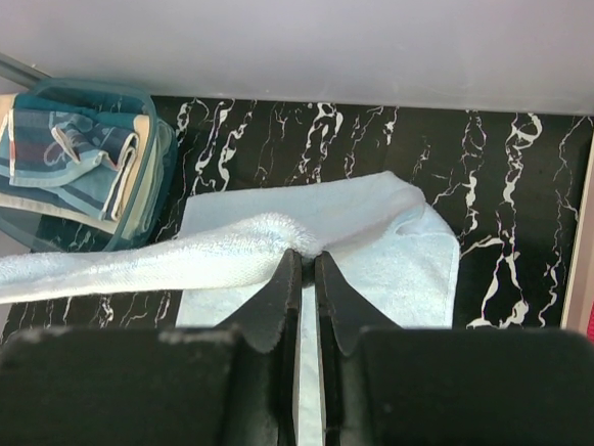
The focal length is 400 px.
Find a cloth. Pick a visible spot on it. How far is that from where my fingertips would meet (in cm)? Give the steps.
Where the fingertips would meet: pixel (309, 259), depth ~ 14.9 cm
Cloth: pixel (90, 155), depth ~ 51.7 cm
Forward = object depth - fingertip depth = 51.7 - 14.9 = 36.8 cm
Right of the fingertips ~ -28.9 cm
Down from the fingertips ~ -8.6 cm
Distance = sqrt(forward**2 + right**2 + down**2) = sqrt(36.8**2 + (-28.9)**2 + (-8.6)**2) = 47.6 cm
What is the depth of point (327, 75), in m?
0.409
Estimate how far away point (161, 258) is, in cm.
17.4
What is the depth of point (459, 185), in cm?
39.2
